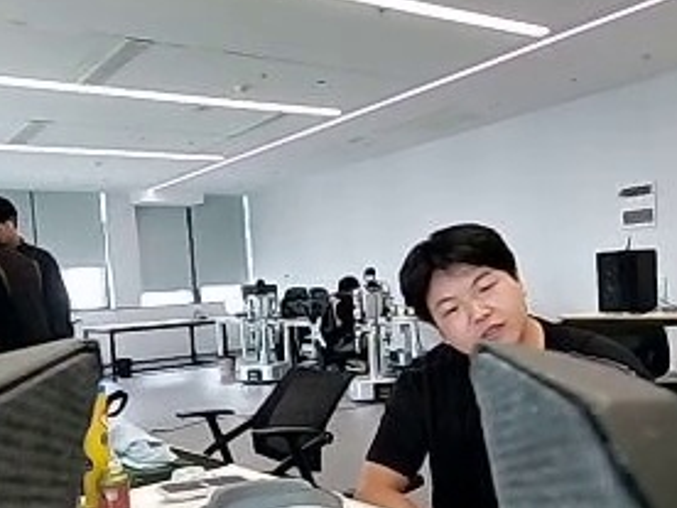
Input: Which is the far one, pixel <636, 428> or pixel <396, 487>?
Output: pixel <396, 487>
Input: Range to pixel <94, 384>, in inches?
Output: 3.7
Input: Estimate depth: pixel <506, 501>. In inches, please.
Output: 3.5
